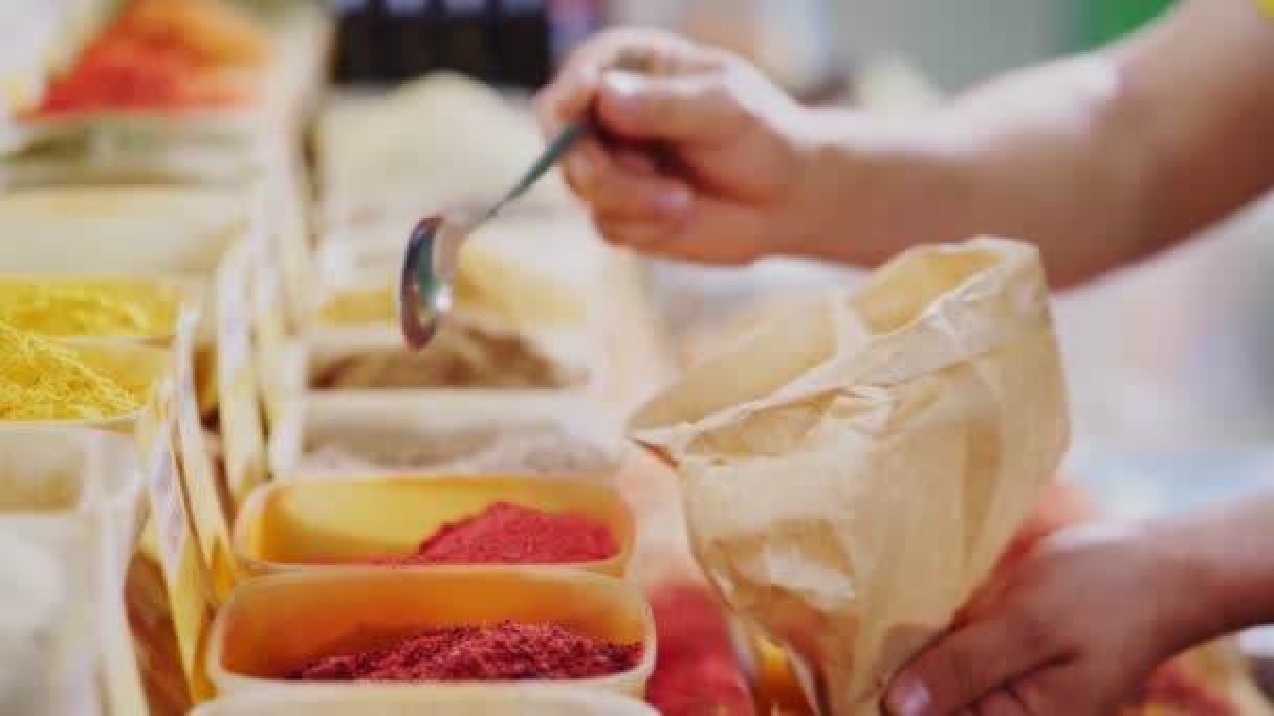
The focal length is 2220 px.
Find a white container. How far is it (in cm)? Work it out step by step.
Location: (443, 436)
Endpoints: (271, 436), (623, 436)
Size in the image = 623 - 271 = 352 px
Actual size: about 16.1 cm
Distance from the camera = focal length * actual size / size in the image = 2220 * 16.1 / 352 = 101.5 cm
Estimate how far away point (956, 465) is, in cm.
82.9
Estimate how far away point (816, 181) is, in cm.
112.8
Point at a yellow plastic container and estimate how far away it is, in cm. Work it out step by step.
Location: (405, 610)
Endpoints: (212, 631), (648, 610)
Size in the image = sqrt((648 - 212)^2 + (631 - 610)^2) = 437 px
Actual size: about 15.8 cm
Distance from the camera = focal length * actual size / size in the image = 2220 * 15.8 / 437 = 80.3 cm
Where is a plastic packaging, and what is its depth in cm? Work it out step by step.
Location: (403, 516)
Endpoints: (235, 528), (621, 503)
Size in the image = sqrt((621 - 235)^2 + (528 - 503)^2) = 387 px
Actual size: about 15.7 cm
Distance from the camera = focal length * actual size / size in the image = 2220 * 15.7 / 387 = 90.1 cm
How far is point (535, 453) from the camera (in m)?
0.992
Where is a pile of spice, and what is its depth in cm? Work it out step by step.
Location: (485, 656)
Endpoints: (292, 677), (640, 652)
Size in the image = sqrt((640 - 292)^2 + (677 - 652)^2) = 349 px
Actual size: about 12.1 cm
Distance from the camera = focal length * actual size / size in the image = 2220 * 12.1 / 349 = 77.0 cm
